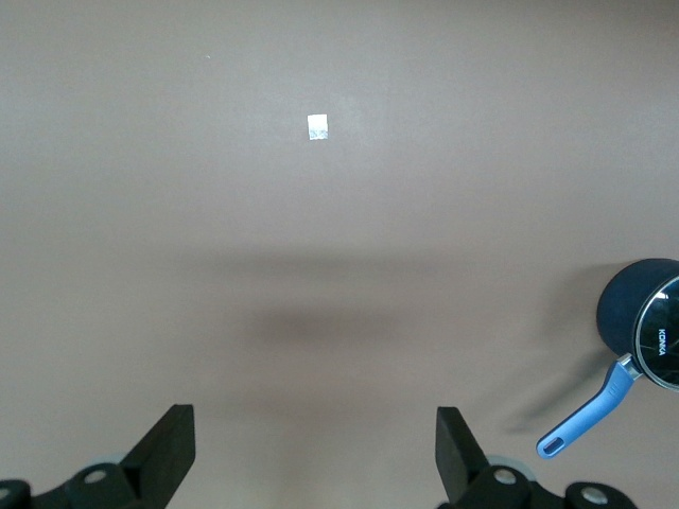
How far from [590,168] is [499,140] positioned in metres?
0.135

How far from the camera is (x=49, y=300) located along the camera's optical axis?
1.905 feet

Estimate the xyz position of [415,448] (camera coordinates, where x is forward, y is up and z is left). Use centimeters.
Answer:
(64.5, -29.8, -11.4)

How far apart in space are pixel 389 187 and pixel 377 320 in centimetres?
19.2

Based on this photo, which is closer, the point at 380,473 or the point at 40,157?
the point at 40,157

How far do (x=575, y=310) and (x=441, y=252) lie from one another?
0.222 metres

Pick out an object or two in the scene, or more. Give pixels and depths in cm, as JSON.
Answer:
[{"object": "small pale tape square", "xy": [316, 126], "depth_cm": 54.0}]

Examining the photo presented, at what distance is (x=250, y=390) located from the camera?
618 mm

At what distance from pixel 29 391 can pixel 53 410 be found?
4.5 centimetres

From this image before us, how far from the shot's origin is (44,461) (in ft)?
2.084

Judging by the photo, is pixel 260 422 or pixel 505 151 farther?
pixel 260 422

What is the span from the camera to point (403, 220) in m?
0.568

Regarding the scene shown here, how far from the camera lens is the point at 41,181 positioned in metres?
0.546

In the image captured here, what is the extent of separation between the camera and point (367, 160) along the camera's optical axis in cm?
55.0

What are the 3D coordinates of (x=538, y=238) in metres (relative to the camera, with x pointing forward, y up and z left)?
(0.578, 0.030, -0.276)

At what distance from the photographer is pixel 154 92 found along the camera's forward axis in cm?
52.6

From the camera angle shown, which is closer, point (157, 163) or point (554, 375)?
point (157, 163)

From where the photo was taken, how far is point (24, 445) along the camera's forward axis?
2.062ft
